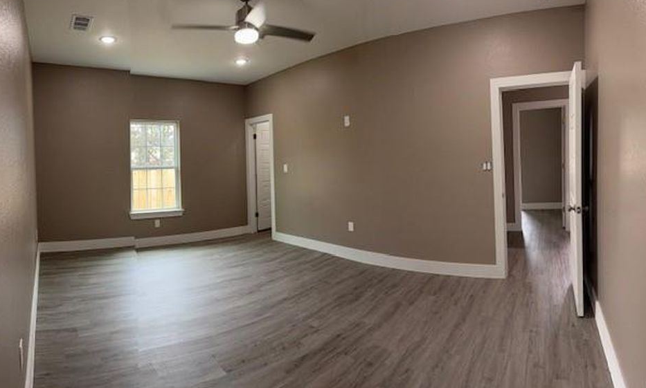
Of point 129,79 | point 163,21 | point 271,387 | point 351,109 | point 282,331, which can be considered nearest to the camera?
point 271,387

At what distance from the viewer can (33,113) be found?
17.4 ft

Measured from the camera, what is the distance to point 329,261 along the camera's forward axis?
5299 millimetres

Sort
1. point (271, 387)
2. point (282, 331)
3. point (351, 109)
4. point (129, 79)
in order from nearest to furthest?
point (271, 387), point (282, 331), point (351, 109), point (129, 79)

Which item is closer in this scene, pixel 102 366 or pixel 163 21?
pixel 102 366

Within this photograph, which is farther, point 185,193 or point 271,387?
point 185,193

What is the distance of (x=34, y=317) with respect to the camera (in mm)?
3321

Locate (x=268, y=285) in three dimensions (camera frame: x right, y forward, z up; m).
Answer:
(-0.56, 4.28, -0.94)

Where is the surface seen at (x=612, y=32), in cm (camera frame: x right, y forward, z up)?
(176, 253, 99)

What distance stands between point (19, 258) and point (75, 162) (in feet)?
13.5

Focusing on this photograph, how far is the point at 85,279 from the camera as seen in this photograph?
14.8ft

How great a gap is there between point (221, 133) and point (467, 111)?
14.5ft

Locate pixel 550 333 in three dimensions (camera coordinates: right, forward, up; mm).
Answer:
(1583, 2897, -972)

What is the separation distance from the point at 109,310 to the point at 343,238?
113 inches

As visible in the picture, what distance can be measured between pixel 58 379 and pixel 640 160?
3.25 m

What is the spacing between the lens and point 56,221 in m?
5.76

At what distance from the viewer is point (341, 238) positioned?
18.1ft

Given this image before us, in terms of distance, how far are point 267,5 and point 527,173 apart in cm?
851

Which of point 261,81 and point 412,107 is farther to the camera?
point 261,81

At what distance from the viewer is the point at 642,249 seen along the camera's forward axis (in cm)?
183

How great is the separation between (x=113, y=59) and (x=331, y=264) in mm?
3949

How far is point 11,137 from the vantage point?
2.15 meters

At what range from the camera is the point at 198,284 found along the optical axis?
4.32 meters
